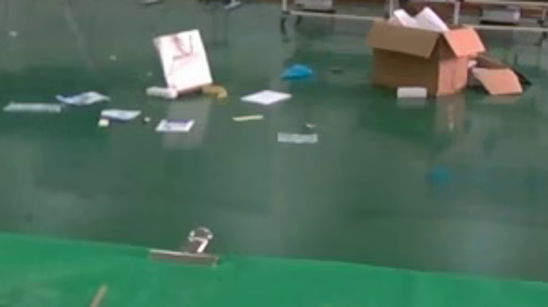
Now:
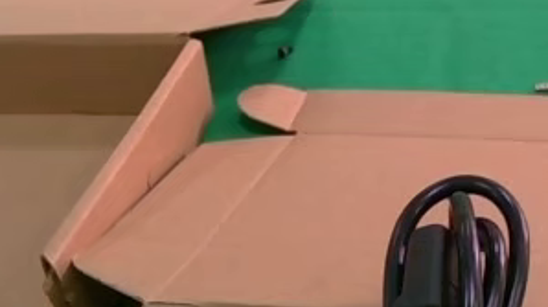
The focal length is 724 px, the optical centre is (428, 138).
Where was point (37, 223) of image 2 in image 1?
out of view
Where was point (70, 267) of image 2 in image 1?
out of view
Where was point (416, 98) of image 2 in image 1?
out of view
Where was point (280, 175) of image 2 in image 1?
out of view
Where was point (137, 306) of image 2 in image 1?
out of view
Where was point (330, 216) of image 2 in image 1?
out of view
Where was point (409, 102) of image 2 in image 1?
out of view
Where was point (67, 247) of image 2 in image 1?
out of view
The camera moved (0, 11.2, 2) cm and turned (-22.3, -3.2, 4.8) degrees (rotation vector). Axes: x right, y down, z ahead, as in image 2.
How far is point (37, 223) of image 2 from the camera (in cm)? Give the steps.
Same point in image 1: out of view, so can't triangulate
Depth by eye ≈ 37.2 cm
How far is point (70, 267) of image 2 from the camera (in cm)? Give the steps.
Same point in image 1: out of view, so can't triangulate
Depth by eye ≈ 28.6 cm
